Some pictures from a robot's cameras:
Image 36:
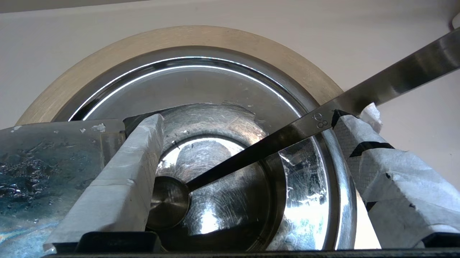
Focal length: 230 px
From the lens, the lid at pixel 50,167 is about 13.1 cm away.
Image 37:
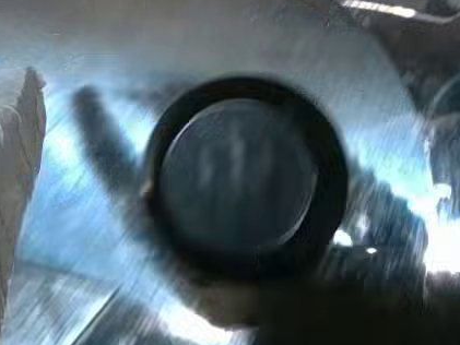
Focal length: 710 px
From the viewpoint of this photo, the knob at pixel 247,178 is 10.5 cm away.
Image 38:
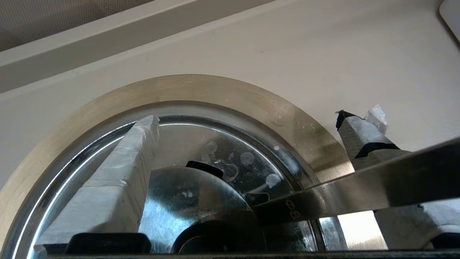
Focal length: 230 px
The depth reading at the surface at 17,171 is 17.8 cm.
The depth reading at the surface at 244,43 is 20.5 cm.
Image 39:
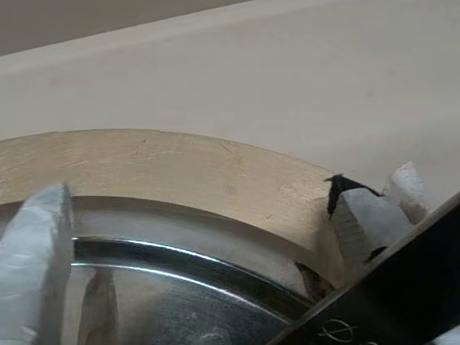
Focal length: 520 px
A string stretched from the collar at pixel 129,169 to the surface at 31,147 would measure 3.4 cm.
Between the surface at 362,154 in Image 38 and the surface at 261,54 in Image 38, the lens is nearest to the surface at 362,154 in Image 38.
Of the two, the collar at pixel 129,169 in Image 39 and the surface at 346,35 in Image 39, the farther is the surface at 346,35 in Image 39.
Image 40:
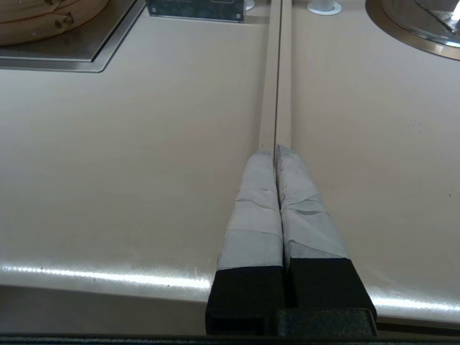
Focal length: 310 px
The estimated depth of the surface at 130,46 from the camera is 44.2 cm.
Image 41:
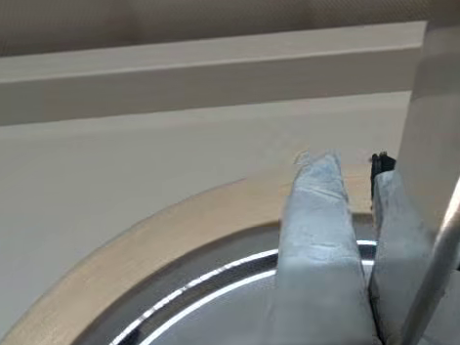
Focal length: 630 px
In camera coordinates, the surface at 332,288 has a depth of 9.0 cm.
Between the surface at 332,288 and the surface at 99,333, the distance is 15.0 cm.
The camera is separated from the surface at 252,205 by 24.1 cm.
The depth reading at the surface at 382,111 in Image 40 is 34.2 cm.
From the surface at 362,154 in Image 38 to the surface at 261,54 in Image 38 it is 14.1 cm.
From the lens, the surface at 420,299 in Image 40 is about 21.2 cm away.
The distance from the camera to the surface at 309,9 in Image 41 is 26.2 cm.
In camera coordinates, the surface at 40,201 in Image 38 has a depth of 17.2 cm.
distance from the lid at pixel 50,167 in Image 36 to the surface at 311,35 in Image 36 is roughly 23.2 cm
